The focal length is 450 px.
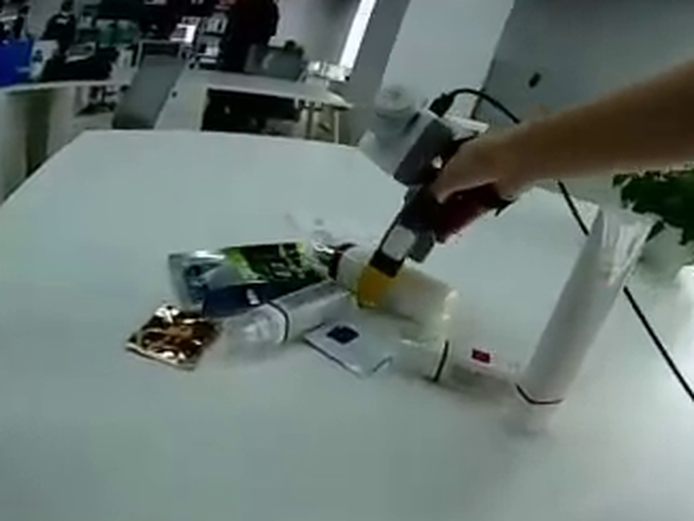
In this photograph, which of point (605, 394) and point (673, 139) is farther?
point (605, 394)

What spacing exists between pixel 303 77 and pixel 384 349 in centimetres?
377.9

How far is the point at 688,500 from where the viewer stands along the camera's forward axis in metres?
0.253

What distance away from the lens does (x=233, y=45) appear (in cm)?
353.6

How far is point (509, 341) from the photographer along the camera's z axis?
43.9cm

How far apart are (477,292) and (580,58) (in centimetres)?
323.8

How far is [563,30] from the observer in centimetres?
302.0

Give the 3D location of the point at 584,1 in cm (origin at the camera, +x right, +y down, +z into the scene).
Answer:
(170.2, -222.7, 283.7)

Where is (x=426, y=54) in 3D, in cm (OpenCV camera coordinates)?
(44.7, -138.6, 273.5)

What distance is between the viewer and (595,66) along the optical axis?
2.733 m

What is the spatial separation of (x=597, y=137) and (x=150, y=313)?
1.253 feet

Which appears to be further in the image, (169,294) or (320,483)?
(169,294)

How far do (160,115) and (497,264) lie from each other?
5.647ft

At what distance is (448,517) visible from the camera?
0.232 metres

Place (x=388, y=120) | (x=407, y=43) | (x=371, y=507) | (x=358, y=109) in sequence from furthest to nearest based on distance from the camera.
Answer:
(x=358, y=109) → (x=407, y=43) → (x=388, y=120) → (x=371, y=507)

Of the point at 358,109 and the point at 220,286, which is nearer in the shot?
the point at 220,286

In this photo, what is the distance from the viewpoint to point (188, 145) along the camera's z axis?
35.38 inches

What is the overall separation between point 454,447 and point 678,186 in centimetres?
90.6

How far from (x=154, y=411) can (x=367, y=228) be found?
0.428 meters

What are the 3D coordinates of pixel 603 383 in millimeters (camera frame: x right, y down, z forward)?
(265, 124, 399)

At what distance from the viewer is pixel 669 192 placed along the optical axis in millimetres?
828

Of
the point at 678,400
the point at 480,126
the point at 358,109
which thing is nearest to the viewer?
the point at 678,400

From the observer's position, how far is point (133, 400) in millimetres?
275
